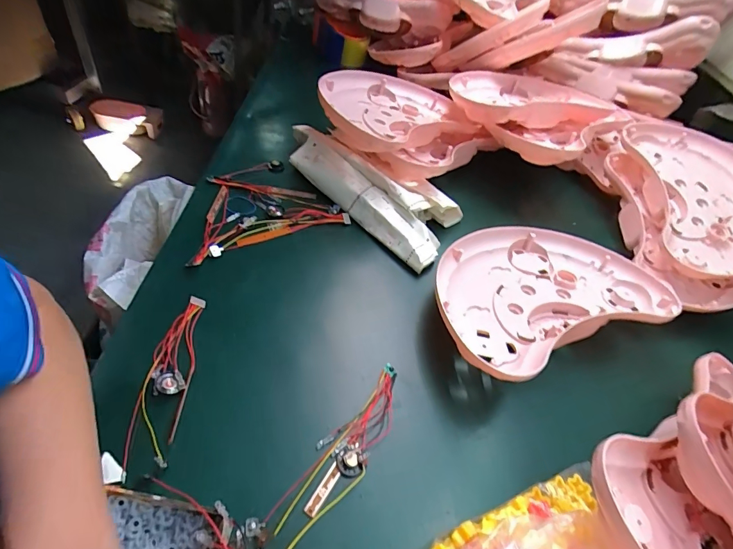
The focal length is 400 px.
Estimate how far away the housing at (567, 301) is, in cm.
55.2
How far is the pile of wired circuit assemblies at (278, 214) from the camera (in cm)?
62.9
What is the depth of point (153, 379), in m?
0.418
